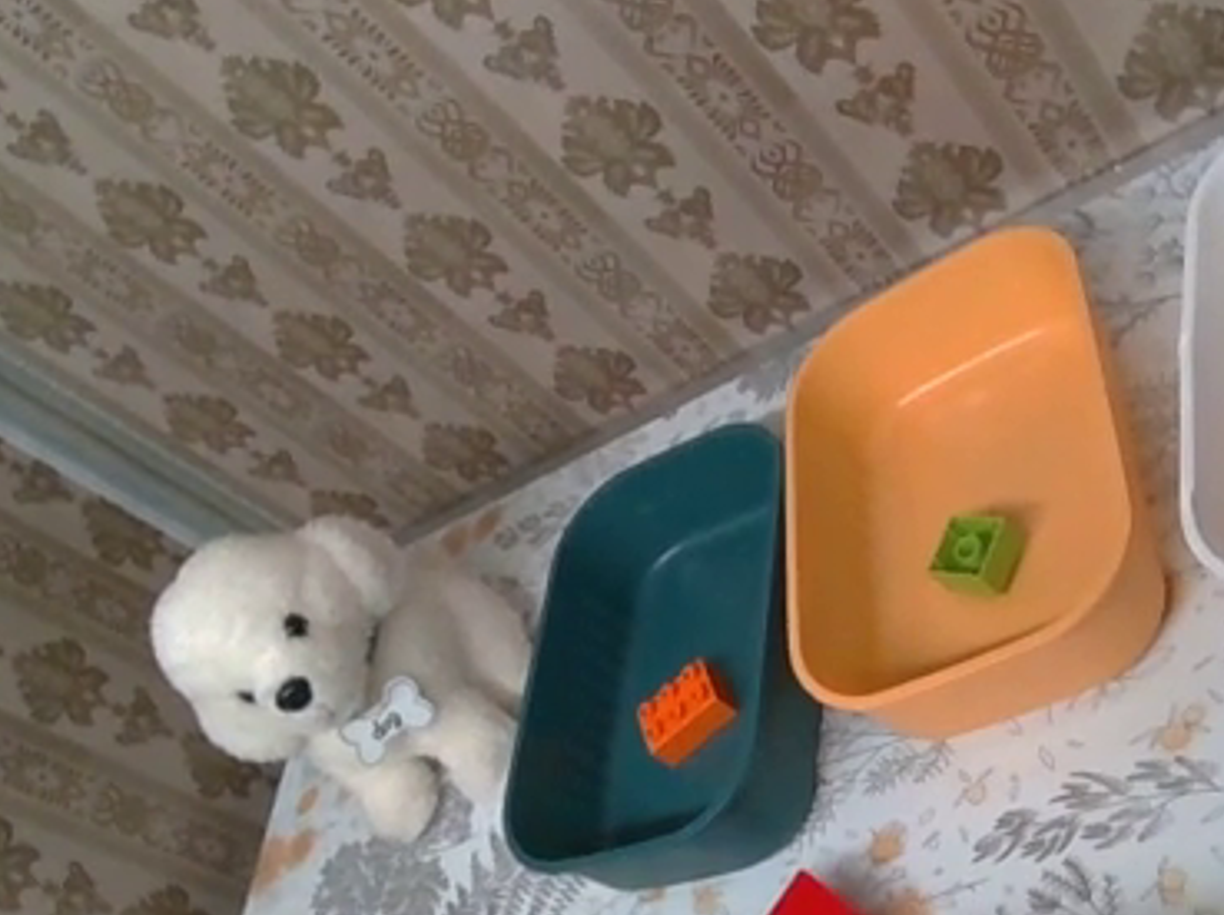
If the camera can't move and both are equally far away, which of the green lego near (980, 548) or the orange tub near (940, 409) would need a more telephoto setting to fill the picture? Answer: the green lego
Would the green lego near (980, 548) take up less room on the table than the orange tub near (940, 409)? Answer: yes
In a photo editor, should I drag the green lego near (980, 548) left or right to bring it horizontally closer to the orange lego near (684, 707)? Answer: left
